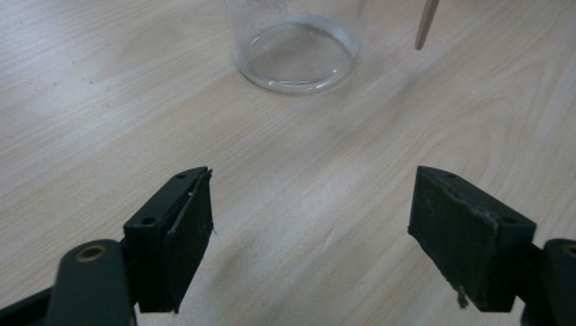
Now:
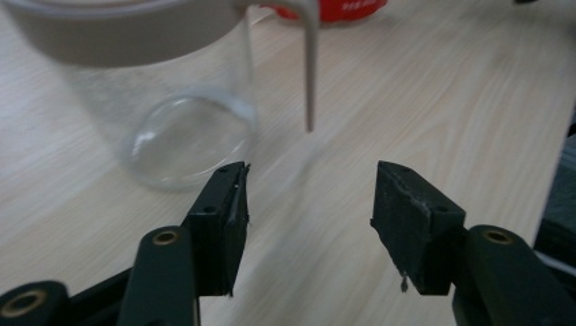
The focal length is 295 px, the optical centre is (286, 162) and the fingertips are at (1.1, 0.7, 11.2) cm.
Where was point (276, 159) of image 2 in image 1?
[376, 79]
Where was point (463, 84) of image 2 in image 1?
[564, 29]
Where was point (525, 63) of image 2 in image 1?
out of view
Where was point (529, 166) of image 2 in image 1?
out of view
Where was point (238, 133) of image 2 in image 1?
[339, 56]
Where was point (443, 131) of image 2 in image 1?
[541, 68]
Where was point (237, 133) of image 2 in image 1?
[338, 56]
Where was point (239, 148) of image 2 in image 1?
[338, 71]
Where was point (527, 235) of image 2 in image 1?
out of view
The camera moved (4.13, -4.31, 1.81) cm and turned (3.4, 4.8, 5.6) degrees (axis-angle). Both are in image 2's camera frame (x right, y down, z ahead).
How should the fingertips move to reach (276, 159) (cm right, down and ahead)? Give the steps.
Match in image 1: (376, 79)
Lens distortion: small
With the camera's turn undone = (376, 79) rotated by (-3.4, -4.8, -5.6) degrees = (341, 92)
Parallax in y = 92 - 159 = -67 px
Pixels from centre = 92 - 162 = -70 px
Depth = (focal length × move down - pixels from centre × move ahead) / parallax = (295 × (-4.31) - (-70) × 1.81) / (-67) = (-1271.45 - (-126.7)) / (-67) = -1144.75 / (-67) = 17.1 cm
Right of the camera = (x - centre x) × depth / focal length = (276 - 286) × 17.1 / 295 = -0.6 cm
Down from the camera = (y - centre y) × depth / focal length = (159 - 162) × 17.1 / 295 = -0.2 cm
From the fingertips = (right, down, depth) - fingertips = (-0.6, -0.2, 17.1) - (1.1, 0.7, 11.2) = (-1.7, -0.9, 5.9) cm
If I closed now, would that point be between the fingertips? no
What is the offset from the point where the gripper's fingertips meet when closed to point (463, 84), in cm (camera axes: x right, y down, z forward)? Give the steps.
Match in image 1: (564, 29)
Lens distortion: small
With the camera's turn undone = (564, 29) rotated by (-3.4, -4.8, -5.6) degrees = (503, 35)
Parallax in y = 35 - 84 = -49 px
Pixels from centre = 35 - 162 = -127 px
Depth = (focal length × move down - pixels from centre × move ahead) / parallax = (295 × (-4.31) - (-127) × 1.81) / (-49) = (-1271.45 - (-229.87)) / (-49) = -1041.58 / (-49) = 21.3 cm
Right of the camera ≈ 13.0 cm
Down from the camera ≈ -5.6 cm
From the fingertips = (right, down, depth) - fingertips = (13.0, -5.6, 21.3) - (1.1, 0.7, 11.2) = (11.9, -6.3, 10.1) cm
If I closed now, would that point be between the fingertips? no
